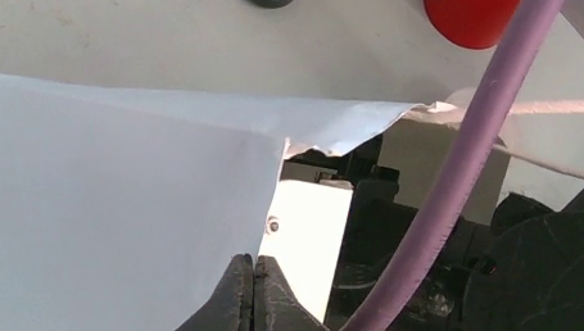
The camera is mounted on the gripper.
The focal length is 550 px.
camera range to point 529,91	63.8 cm
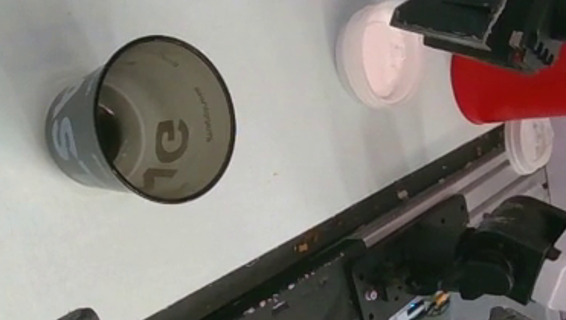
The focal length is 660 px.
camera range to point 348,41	57.8 cm
